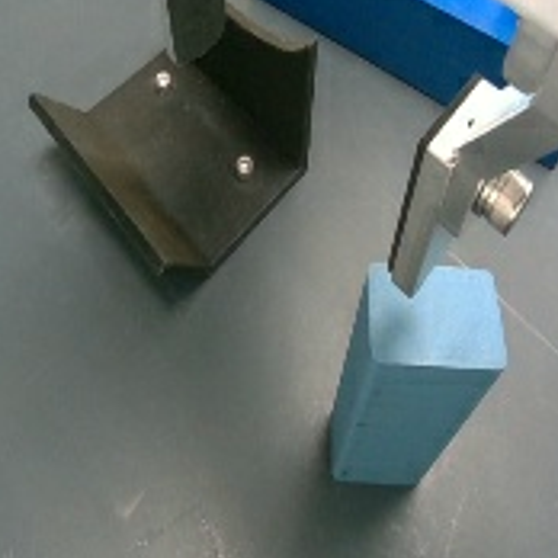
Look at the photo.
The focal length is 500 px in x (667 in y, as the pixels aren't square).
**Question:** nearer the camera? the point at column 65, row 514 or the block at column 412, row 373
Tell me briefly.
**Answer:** The closer one is the block at column 412, row 373.

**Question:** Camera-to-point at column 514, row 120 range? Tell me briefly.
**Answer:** I'd say 9.0 cm.

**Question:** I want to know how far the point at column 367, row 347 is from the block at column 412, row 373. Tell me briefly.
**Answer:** Around 1.4 cm.

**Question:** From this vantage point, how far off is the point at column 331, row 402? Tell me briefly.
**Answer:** Somewhere near 24.9 cm.

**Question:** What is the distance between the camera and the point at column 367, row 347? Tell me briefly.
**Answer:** 15.6 cm or so.

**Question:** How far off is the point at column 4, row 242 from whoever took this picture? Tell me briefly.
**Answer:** Close to 27.8 cm.

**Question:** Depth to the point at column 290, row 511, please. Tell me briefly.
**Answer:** I'd say 22.9 cm.

